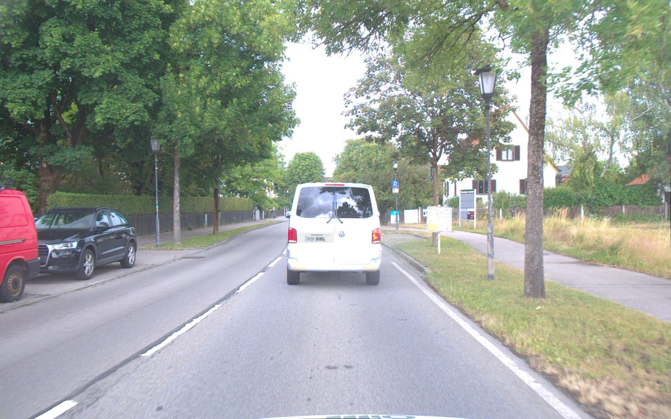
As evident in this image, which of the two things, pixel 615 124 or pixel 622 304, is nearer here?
pixel 622 304

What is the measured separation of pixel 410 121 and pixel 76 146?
1438cm

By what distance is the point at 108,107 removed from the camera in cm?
1968

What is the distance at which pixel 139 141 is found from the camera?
2365 centimetres

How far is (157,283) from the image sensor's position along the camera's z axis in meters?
12.0

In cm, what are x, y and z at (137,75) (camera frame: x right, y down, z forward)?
(-764, -469, 2122)

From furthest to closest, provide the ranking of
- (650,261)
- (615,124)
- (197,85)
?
(615,124)
(197,85)
(650,261)

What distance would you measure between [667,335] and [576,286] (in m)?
4.43

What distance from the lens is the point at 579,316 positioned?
24.6ft

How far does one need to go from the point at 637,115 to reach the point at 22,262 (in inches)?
1551

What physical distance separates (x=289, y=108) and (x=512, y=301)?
1654cm

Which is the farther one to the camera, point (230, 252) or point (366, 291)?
point (230, 252)

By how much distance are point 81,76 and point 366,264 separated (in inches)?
548

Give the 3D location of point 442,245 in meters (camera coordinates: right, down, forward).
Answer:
(3.65, 1.34, 20.18)

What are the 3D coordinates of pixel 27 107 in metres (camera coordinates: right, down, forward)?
(-10.54, -3.17, 18.98)

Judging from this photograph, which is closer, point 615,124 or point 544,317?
point 544,317

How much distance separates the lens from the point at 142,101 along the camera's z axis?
812 inches

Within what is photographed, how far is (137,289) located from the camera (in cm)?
1102

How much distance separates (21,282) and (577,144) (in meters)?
36.9

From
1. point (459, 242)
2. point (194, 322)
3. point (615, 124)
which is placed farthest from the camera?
point (615, 124)

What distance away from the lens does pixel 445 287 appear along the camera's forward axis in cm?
1053

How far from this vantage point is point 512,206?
41273 mm

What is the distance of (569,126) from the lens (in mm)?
39585
